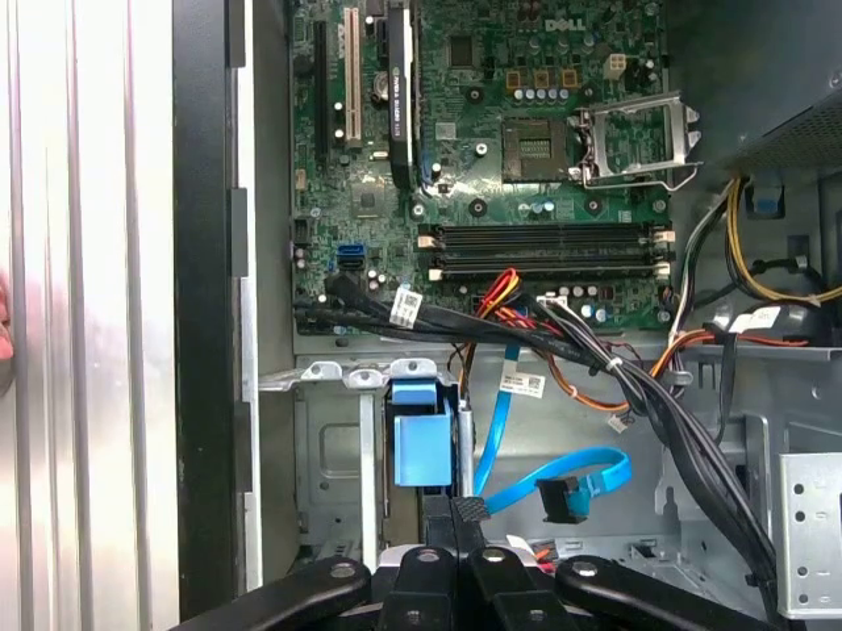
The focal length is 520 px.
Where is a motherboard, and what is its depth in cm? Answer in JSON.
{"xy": [466, 150], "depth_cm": 34.0}
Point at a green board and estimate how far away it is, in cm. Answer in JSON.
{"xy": [480, 49], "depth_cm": 34.2}
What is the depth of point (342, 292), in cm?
28.6
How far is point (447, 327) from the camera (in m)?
0.27
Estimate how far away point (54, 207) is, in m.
0.36
